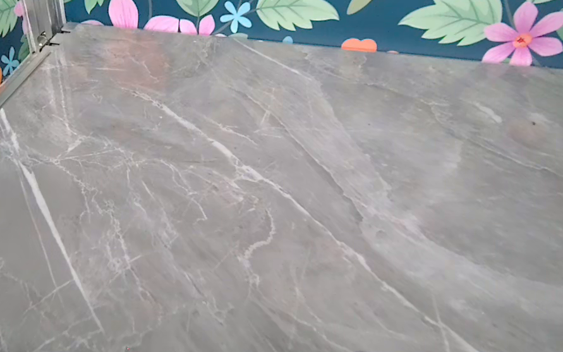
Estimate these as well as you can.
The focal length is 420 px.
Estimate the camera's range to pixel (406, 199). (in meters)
Roughly 0.296 meters.
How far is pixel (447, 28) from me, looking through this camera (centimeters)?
Roughly 45.6 centimeters.
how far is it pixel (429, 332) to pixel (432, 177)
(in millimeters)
Roughly 110 millimeters.
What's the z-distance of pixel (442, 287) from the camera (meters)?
Roughly 0.253 meters.
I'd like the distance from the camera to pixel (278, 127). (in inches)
Roughly 13.0 inches.
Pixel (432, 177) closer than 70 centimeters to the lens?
Yes.
